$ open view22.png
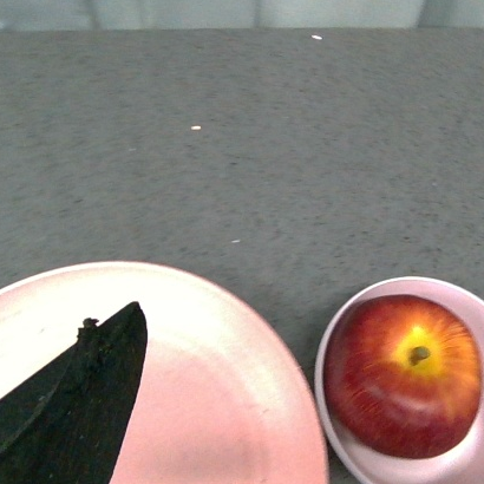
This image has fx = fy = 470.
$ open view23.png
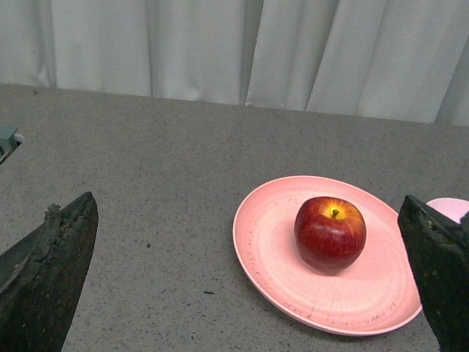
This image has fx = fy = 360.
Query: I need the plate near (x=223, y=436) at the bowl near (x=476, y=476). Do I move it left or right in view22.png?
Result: right
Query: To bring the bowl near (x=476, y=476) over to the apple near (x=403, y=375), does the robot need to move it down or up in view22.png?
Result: up
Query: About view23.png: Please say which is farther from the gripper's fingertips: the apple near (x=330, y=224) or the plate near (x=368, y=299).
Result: plate
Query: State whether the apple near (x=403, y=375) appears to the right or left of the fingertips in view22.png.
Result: right
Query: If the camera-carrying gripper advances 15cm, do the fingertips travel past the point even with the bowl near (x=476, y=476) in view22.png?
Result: Yes.
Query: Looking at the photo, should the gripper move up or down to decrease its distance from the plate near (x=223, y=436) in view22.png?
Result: down
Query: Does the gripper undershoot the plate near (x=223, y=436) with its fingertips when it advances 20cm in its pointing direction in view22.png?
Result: No.
